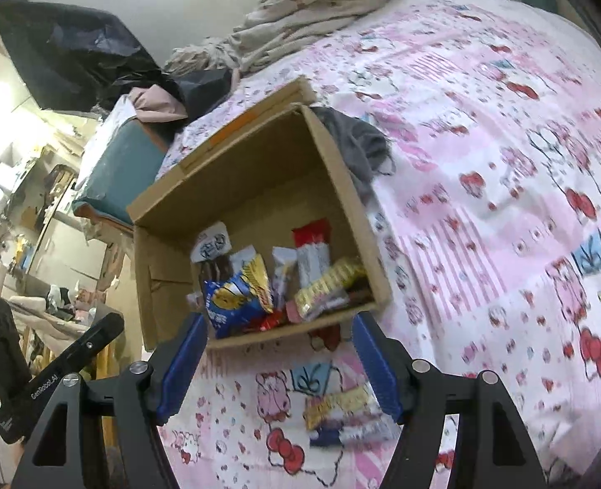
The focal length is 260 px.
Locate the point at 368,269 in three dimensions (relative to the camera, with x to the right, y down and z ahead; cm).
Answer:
(4.6, 1.6, 16.6)

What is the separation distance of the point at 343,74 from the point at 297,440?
0.61 m

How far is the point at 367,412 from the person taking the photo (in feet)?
0.60

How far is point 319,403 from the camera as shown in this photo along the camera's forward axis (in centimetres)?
21.4

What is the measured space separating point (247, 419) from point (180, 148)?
81.1 centimetres

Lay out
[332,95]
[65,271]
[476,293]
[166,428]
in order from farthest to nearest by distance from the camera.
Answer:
[65,271] > [332,95] > [166,428] > [476,293]

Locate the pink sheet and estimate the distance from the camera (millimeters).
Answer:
(498, 223), 196 millimeters

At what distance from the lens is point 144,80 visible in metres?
0.78

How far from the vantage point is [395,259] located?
0.838 ft

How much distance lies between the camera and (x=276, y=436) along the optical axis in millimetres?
224

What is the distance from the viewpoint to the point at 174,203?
0.30 meters

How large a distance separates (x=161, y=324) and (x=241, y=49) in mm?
1063

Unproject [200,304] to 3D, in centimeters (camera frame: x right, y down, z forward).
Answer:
(-14.5, 8.7, 34.6)

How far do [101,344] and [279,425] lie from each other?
20.1 cm

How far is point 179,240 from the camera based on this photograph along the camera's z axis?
376 millimetres

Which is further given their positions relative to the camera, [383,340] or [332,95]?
[332,95]

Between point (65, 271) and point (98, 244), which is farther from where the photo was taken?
point (98, 244)

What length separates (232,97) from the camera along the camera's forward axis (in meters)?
0.77
